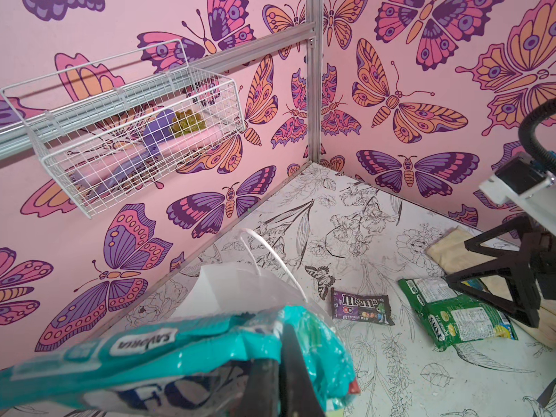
Along the viewing direction, how far away is point x=66, y=16? In m, please. Around 0.340 m.
How far apart are point x=106, y=174 and point x=58, y=282 in real space, point to point? In m, please. Around 0.290 m.
How far does the camera sit from point x=16, y=402? In m, please. Around 0.089 m.
How far away does point x=344, y=32 sit from the point where this was shot? In m, please. Around 0.625 m.
how far away is point x=471, y=304 from the camera in this shot
In m, please. Around 0.439 m.
I need to know: is point x=52, y=278 over 1 m from the camera? (yes/no) No.
Straight-line distance, point x=471, y=304 to point x=344, y=32? In m, please. Around 0.673 m.
